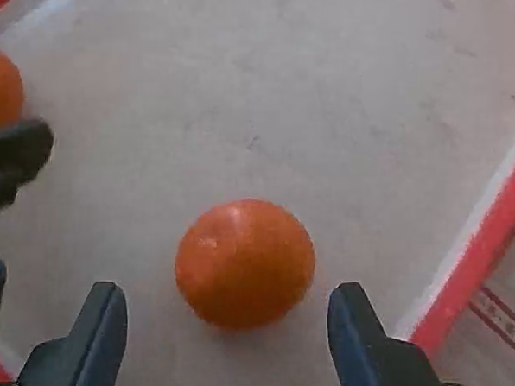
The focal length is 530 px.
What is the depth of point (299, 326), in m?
0.149
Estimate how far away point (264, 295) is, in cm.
12.7
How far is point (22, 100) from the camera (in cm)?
17.2
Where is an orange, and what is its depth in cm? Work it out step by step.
Location: (246, 259)
Opposite edges: (195, 313), (292, 215)
Size in pixels = √((292 - 195)² + (313 - 215)²) = 138 px
Physical size ≈ 3.5 cm
Depth = focal length · physical size / size in pixels = 530 · 3.5 / 138 = 13.4 cm
